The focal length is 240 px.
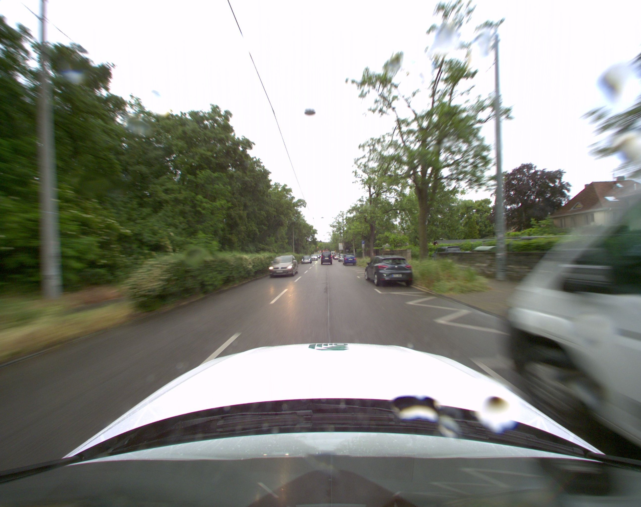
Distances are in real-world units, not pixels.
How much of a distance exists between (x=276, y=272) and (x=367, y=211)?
1109cm

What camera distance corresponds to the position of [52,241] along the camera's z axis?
339 inches

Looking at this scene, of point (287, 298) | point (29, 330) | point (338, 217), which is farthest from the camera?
point (338, 217)

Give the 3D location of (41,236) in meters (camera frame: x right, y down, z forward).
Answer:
(-11.51, -0.63, 9.75)

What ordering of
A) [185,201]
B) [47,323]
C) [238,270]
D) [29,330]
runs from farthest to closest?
[185,201] > [238,270] > [47,323] > [29,330]

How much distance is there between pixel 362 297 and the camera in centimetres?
826

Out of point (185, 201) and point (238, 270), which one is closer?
point (238, 270)

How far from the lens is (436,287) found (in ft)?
30.7

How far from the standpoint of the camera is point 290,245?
7982 centimetres

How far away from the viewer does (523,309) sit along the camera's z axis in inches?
96.4

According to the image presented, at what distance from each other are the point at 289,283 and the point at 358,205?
17.3 m

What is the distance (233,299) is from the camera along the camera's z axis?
28.8 ft

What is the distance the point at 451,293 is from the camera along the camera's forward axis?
871 cm

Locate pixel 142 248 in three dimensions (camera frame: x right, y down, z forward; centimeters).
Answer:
(-1203, -23, 1580)

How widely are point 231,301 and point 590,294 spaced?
8441mm

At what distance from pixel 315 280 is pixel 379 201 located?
15726mm

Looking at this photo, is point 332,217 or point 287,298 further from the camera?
point 332,217

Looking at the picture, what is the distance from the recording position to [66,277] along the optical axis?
9.68m

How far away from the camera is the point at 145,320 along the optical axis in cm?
679

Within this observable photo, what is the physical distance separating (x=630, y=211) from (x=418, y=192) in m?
11.8

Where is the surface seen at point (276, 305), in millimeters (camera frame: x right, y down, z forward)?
(-1427, 1567, 7119)

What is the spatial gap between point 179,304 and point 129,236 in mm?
11043

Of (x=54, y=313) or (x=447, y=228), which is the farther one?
(x=447, y=228)
